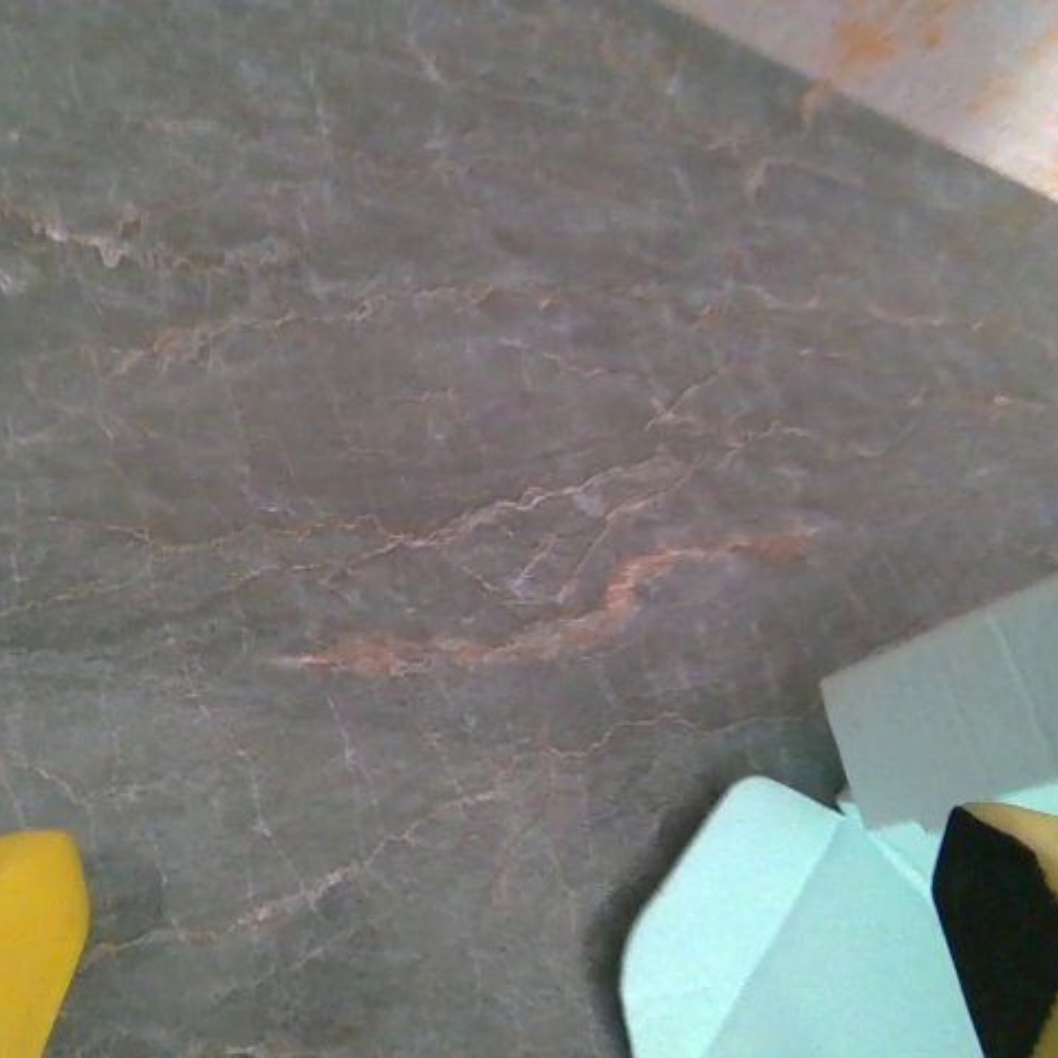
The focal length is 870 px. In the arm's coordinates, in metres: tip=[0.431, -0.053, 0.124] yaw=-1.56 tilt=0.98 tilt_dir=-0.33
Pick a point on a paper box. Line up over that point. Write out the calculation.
Paper box: pixel (787, 937)
Going straight down, the gripper lands at: (287, 898)
Error right in the picture ~ 0.131 m
Error up in the picture ~ -0.007 m
Picture right, in the arm's axes = (cos(yaw), sin(yaw)) = (cos(-1.56), sin(-1.56)) = (0.011, -1.000)
Picture up, in the arm's axes = (-sin(yaw), cos(yaw)) = (1.000, 0.011)
Move = error right * picture right + error up * picture up = 0.131 * (0.011, -1.000) + (-0.007) * (1.000, 0.011) = (-0.006, -0.131) m
New position = tip + move = (0.431, -0.053) + (-0.006, -0.131) = (0.425, -0.184) m
Length of the move = sqrt((-0.006)**2 + (-0.131)**2) = 0.131 m
Lined up before the move (within 0.02 m)? 0.131 >= 0.02, so no
